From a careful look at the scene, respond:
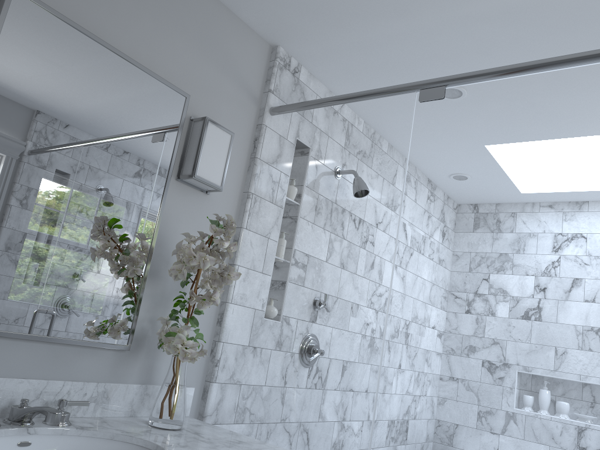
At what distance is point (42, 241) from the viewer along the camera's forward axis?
1.56 meters

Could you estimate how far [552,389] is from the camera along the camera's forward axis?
16.8 feet

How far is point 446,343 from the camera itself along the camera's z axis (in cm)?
584

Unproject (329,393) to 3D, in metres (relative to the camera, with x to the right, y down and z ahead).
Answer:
(0.27, 1.54, 4.76)

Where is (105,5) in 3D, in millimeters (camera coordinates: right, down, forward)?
(-658, -741, 1754)

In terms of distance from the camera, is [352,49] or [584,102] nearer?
[352,49]

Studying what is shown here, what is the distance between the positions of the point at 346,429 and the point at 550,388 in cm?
213

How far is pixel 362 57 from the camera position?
95.1 inches

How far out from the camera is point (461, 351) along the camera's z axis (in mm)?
5694

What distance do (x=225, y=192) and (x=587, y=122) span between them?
4797mm

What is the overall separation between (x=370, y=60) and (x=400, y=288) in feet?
12.2

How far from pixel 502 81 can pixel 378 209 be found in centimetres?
197

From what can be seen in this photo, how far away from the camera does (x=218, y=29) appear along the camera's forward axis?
217 cm

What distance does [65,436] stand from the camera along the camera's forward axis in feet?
4.88

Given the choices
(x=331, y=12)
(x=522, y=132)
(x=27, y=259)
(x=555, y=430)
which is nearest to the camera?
(x=27, y=259)

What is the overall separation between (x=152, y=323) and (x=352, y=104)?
527 cm

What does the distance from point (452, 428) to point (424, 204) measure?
8.56ft

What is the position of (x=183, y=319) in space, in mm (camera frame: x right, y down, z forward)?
(-398, 322, 1779)

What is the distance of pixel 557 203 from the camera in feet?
20.4

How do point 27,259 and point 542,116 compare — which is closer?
point 27,259

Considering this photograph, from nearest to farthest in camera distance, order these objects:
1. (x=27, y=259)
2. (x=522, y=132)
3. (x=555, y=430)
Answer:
(x=27, y=259), (x=555, y=430), (x=522, y=132)

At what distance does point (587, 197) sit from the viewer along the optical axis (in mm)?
6010

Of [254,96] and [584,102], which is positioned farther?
[584,102]
